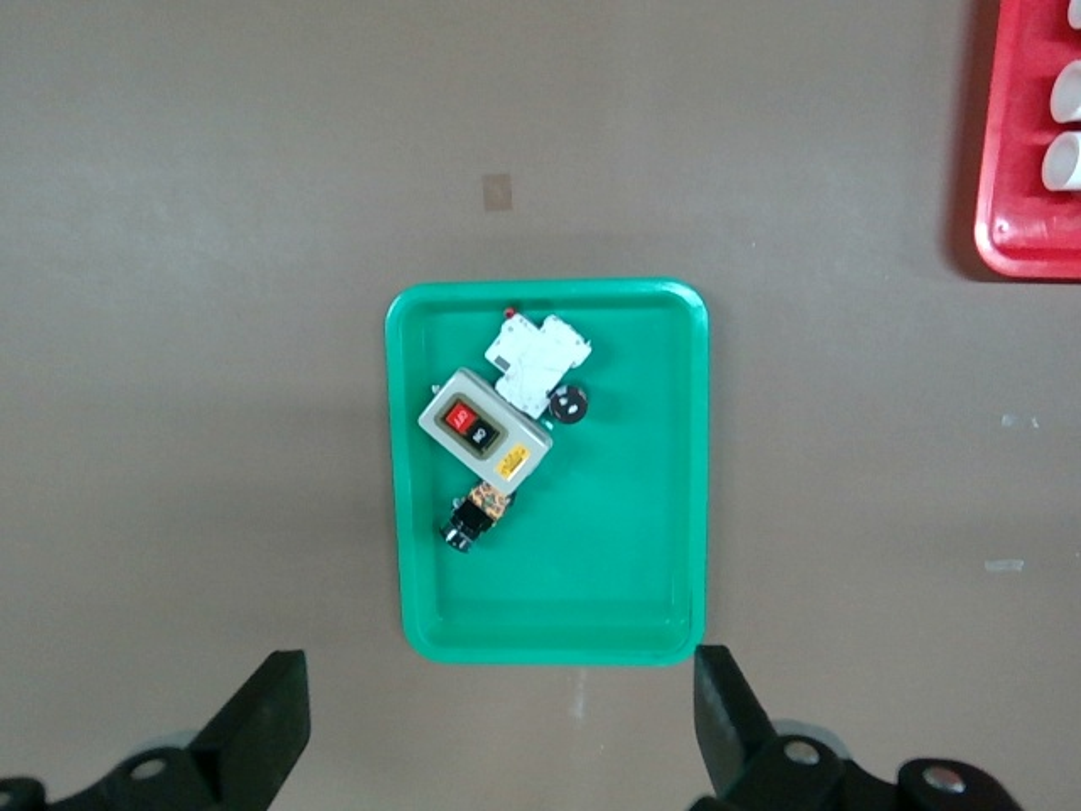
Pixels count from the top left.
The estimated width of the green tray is 0.261 metres.
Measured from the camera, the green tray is 0.588 metres away.
